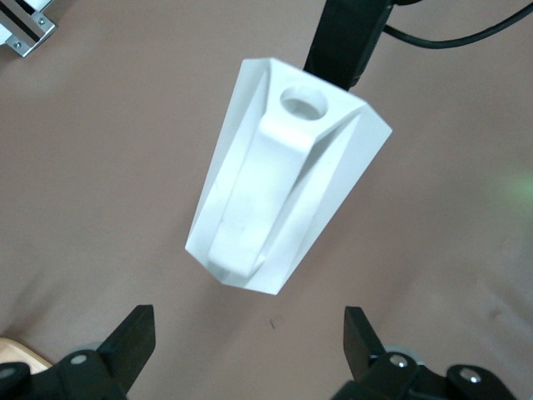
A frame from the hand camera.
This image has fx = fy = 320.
(1) Work out how far the cup is from the camera's viewpoint. (Unit: millimeters)
Solution: approximately 194 millimeters
(2) What's the left-right and up-down distance between where the gripper is pointing and the cup? (Unit: millimeters)
Solution: right 19 millimeters, up 76 millimeters
